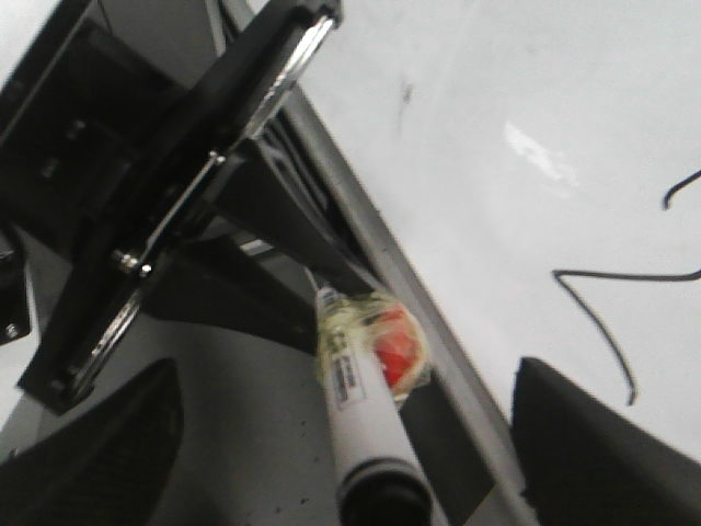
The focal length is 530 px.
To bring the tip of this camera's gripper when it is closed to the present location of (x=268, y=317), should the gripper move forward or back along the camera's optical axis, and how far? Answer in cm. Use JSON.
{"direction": "forward", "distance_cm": 5.0}

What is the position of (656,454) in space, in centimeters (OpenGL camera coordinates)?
(4.4, -3.0, -7.9)

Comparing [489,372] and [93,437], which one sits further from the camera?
[489,372]

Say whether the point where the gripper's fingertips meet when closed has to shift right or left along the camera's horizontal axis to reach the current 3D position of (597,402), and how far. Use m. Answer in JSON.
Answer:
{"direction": "right", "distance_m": 0.042}

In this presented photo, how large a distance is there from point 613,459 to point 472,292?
0.19 metres

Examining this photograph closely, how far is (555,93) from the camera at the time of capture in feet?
0.81

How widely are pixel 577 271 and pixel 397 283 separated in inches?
3.79

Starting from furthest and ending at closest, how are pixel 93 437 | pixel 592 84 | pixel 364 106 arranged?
1. pixel 364 106
2. pixel 592 84
3. pixel 93 437

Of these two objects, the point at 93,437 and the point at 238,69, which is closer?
the point at 93,437

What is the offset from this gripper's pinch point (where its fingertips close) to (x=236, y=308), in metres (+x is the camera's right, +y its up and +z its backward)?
(-0.037, 0.014, -0.049)

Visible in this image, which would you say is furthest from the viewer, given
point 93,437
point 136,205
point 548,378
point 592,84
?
point 592,84

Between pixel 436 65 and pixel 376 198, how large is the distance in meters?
0.08

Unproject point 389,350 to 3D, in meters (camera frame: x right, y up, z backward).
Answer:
(0.009, -0.026, -0.141)

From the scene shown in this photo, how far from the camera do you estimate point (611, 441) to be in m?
0.08

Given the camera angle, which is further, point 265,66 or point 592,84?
point 592,84

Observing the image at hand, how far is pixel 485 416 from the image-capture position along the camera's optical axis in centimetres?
24.8

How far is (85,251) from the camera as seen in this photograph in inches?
6.23

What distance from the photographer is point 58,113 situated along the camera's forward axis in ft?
0.49

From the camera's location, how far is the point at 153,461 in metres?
0.10

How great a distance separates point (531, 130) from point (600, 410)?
7.39 inches

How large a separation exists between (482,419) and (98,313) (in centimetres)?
17.0

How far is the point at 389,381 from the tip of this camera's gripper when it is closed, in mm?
23

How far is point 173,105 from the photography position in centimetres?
15.8

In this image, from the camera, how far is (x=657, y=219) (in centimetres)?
21.2

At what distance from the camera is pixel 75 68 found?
5.95 inches

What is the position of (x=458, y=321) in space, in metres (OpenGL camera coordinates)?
(0.052, -0.035, -0.269)

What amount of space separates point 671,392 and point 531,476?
0.13 m
